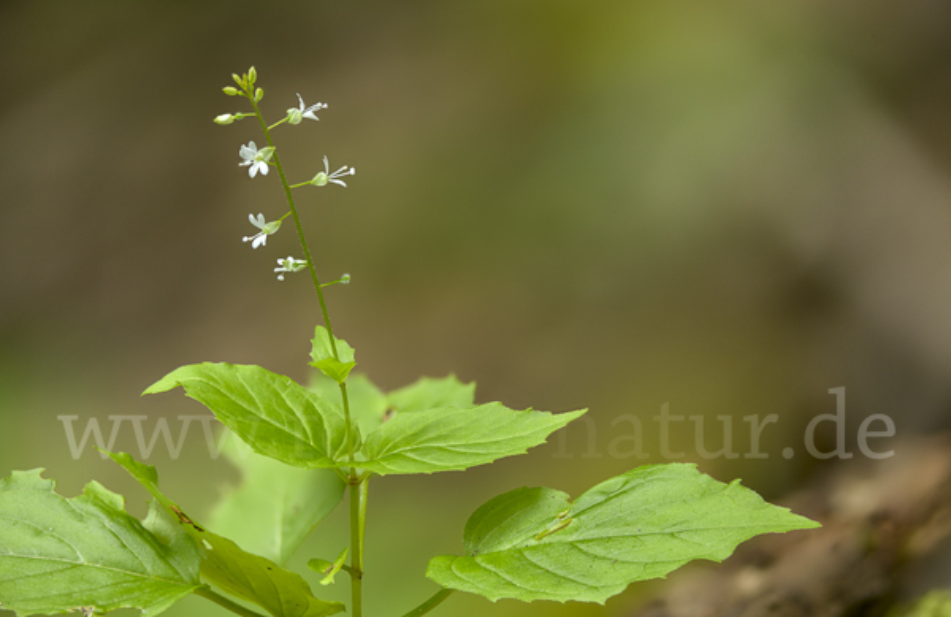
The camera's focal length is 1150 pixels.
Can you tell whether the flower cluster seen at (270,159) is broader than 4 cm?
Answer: no
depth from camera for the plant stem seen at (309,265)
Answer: Maybe 18.0 cm.
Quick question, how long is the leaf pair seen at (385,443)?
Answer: Around 7.2 cm long.
